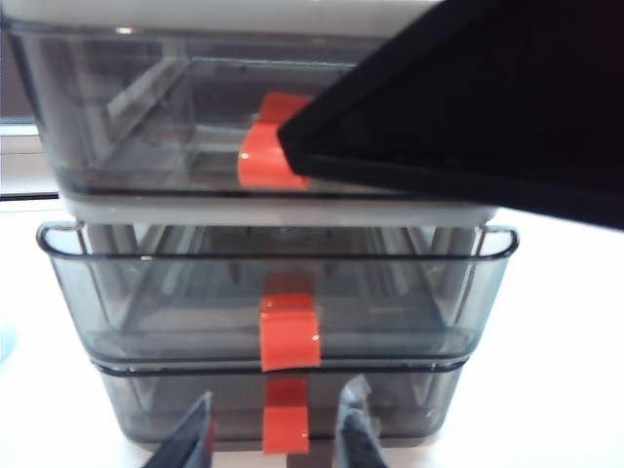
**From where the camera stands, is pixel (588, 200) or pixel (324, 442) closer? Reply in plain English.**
pixel (588, 200)

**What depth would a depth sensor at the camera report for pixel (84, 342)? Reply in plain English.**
The depth is 0.150 m.

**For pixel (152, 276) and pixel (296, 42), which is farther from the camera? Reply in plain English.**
The more distant is pixel (152, 276).

